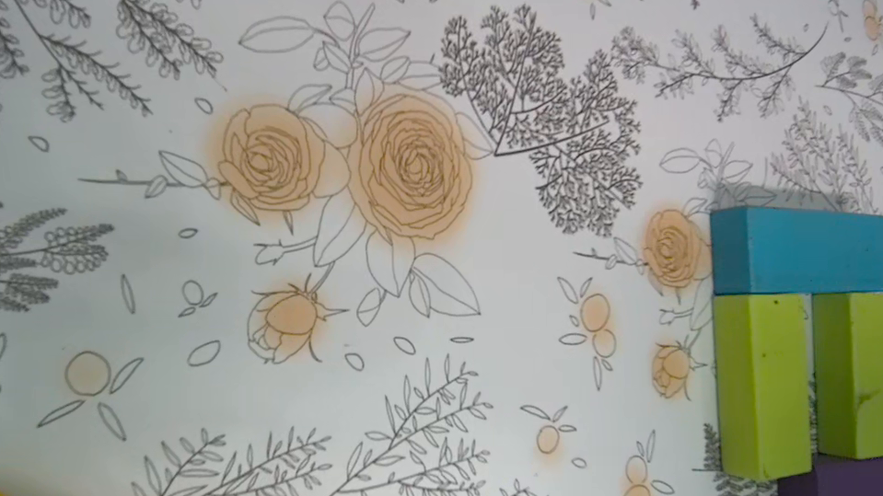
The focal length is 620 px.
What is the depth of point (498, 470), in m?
0.183
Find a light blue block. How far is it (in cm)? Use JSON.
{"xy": [783, 251], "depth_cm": 22.2}
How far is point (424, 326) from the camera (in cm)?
17.5
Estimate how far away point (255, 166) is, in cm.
15.7
